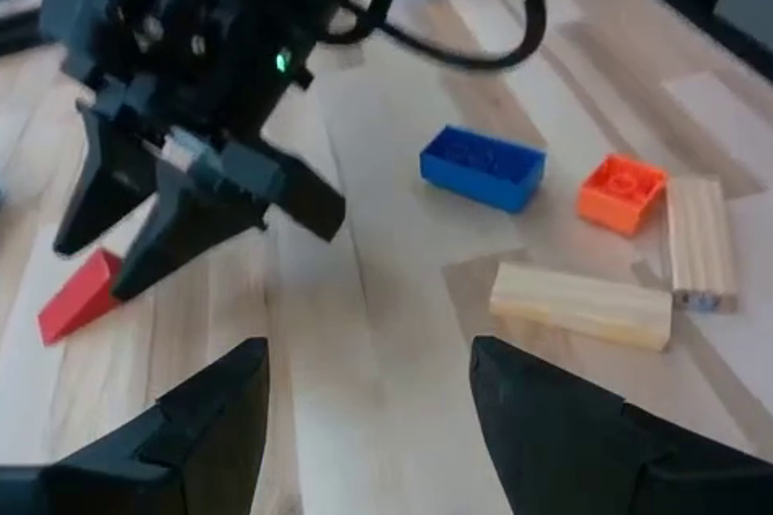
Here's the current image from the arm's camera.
Must the end effector translate rightward to align with the pale natural-wood rectangular block @ column 619, row 313? Reply YES or NO.
YES.
How much space is there between your fingertips and the red block @ column 83, row 300?
0.245 m.
